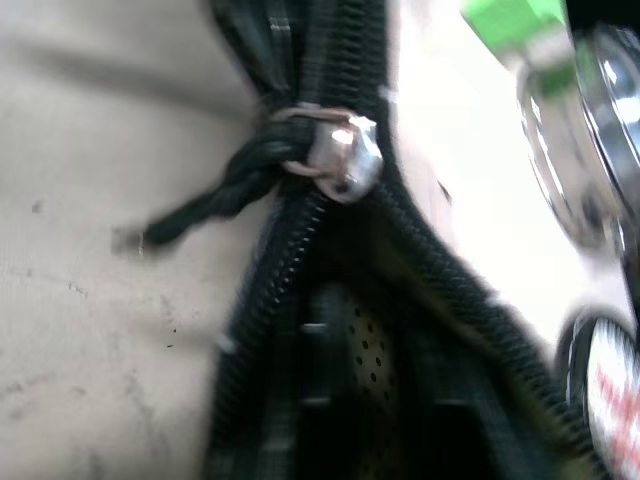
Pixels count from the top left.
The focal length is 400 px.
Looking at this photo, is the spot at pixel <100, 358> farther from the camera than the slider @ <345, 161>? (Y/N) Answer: Y
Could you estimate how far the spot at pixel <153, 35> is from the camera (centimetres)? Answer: 14.4 cm
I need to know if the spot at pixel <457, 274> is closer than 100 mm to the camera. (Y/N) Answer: Y
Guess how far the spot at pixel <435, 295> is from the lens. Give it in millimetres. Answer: 68 mm
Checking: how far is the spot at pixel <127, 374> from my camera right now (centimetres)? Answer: 11.7 cm
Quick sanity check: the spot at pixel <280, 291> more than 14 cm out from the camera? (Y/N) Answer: N
